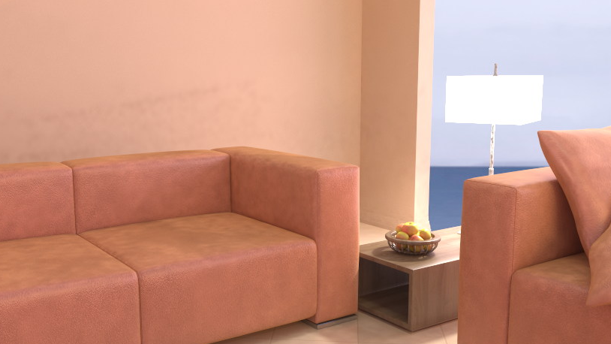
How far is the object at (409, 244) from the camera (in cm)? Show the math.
Edges: (385, 237), (439, 241)
True size ≈ 23.6 cm
Size in pixels = √((439 - 385)² + (241 - 237)²) = 54 px
Focal length ≈ 670 px
Distance = focal length · true size / size in pixels = 670 · 23.6 / 54 = 292.8 cm
